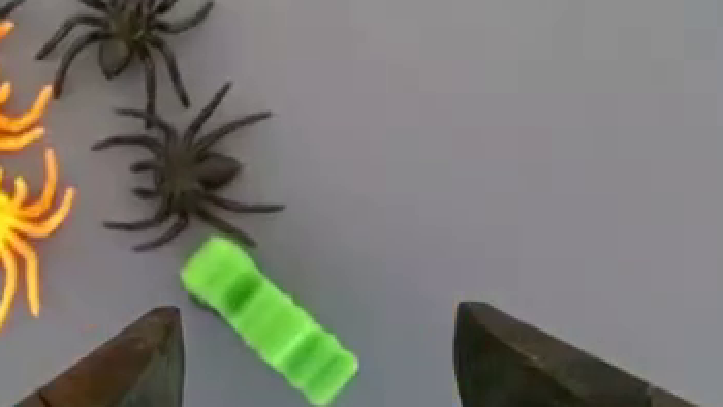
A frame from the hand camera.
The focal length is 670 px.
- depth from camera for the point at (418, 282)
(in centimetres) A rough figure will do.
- The point at (418, 282) sits about 13 cm away.
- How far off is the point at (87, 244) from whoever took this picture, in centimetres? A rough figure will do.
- 12 cm or so.
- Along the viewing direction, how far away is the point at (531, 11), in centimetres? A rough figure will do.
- Close to 14 cm.
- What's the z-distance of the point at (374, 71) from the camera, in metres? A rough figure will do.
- Approximately 0.13 m.
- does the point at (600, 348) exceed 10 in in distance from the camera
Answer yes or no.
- no
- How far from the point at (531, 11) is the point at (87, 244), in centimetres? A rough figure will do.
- The distance is about 10 cm.
